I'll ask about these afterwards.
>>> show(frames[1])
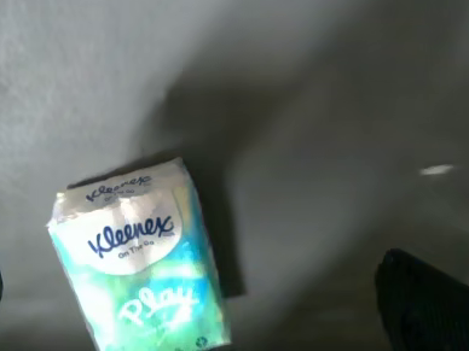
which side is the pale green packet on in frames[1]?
left
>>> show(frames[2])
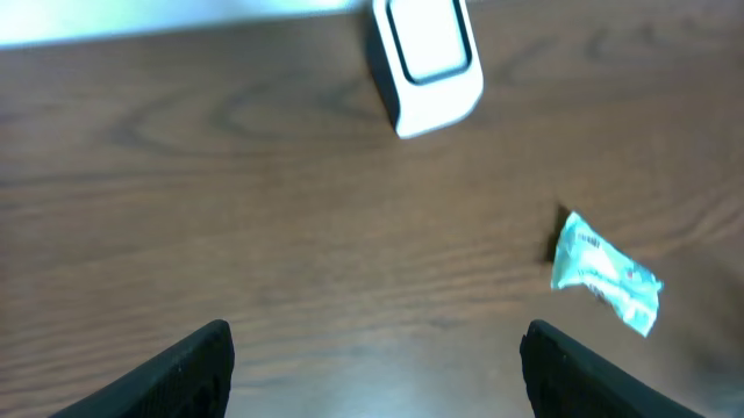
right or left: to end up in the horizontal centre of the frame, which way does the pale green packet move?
left
